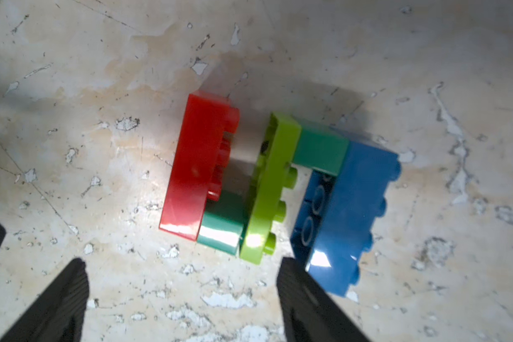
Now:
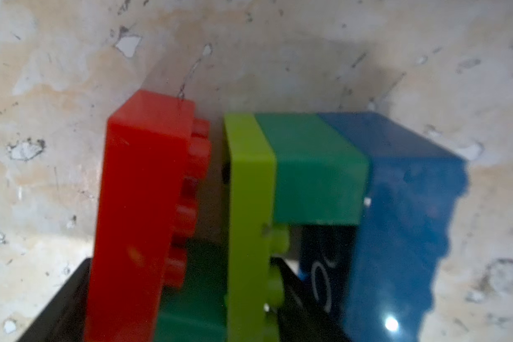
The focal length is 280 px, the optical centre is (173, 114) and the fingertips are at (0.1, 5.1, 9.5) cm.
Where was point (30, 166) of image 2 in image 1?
[127, 134]
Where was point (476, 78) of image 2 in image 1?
[408, 109]
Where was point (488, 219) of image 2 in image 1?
[422, 206]
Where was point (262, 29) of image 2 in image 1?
[278, 67]
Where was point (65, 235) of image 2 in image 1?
[140, 184]
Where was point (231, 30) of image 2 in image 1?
[260, 65]
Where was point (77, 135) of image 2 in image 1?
[160, 118]
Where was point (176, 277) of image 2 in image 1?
[214, 194]
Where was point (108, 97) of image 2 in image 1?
[182, 97]
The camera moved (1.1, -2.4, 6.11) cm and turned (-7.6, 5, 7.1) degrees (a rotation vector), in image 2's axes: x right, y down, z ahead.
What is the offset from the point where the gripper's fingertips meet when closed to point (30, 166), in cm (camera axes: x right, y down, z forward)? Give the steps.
Same point in image 1: (127, 134)
Lens distortion: small
Corrected for the turn = (127, 134) rotated by (7.6, -5, -7.1) degrees = (102, 104)
Parallax in x = 102 - 30 = 72 px
Pixels from centre = 102 - 173 = -71 px
Depth = (focal length * move right - pixels from centre * move ahead) / parallax = (280 * 1.1 - (-71) * 6.11) / 72 = (308 - (-433.81)) / 72 = 741.81 / 72 = 10.3 cm
Right of the camera = (x - centre x) * depth / focal length = (30 - 173) * 10.3 / 280 = -5.3 cm
Down from the camera = (y - centre y) * depth / focal length = (166 - 114) * 10.3 / 280 = 1.9 cm
From the fingertips = (right, down, depth) - fingertips = (-5.3, 1.9, 10.3) - (0.1, 5.1, 9.5) = (-5.4, -3.2, 0.8) cm
Is that point where the fingertips would close? no
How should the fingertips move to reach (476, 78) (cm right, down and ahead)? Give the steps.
Same point in image 1: (408, 109)
Lens distortion: small
Corrected for the turn = (408, 109) rotated by (7.6, -5, -7.1) degrees = (368, 47)
Parallax in x = 368 - 476 = -108 px
Pixels from centre = 368 - 173 = 195 px
Depth = (focal length * move right - pixels from centre * move ahead) / parallax = (280 * 1.1 - 195 * 6.11) / (-108) = (308 - 1191.45) / (-108) = -883.45 / (-108) = 8.2 cm
Right of the camera = (x - centre x) * depth / focal length = (476 - 173) * 8.2 / 280 = 8.9 cm
Down from the camera = (y - centre y) * depth / focal length = (78 - 114) * 8.2 / 280 = -1.1 cm
From the fingertips = (right, down, depth) - fingertips = (8.9, -1.1, 8.2) - (0.1, 5.1, 9.5) = (8.8, -6.2, -1.3) cm
Is that point where the fingertips would close? no
